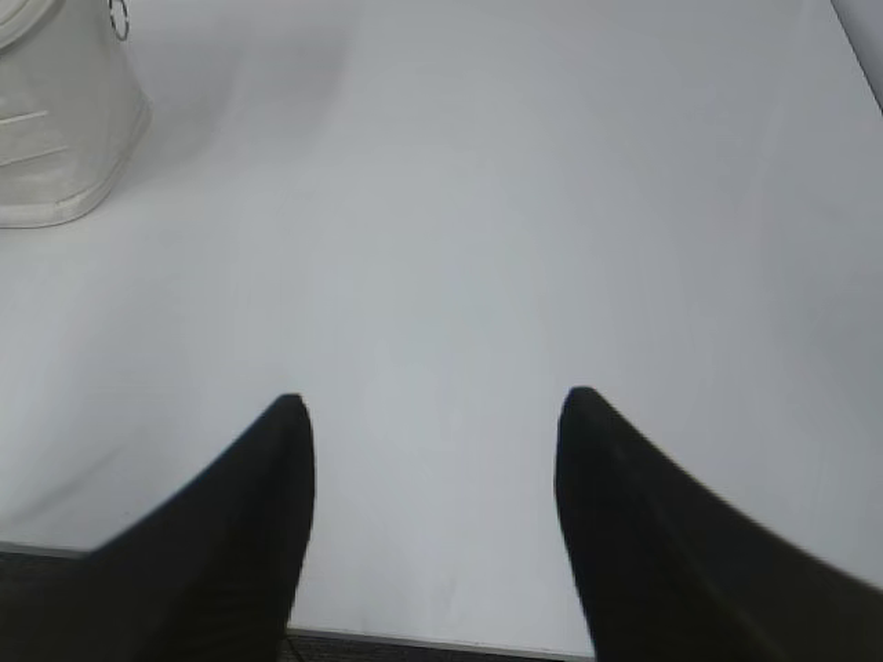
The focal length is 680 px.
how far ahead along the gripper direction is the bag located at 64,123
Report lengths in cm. 32.7 cm
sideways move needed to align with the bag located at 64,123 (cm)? left: 21.9 cm
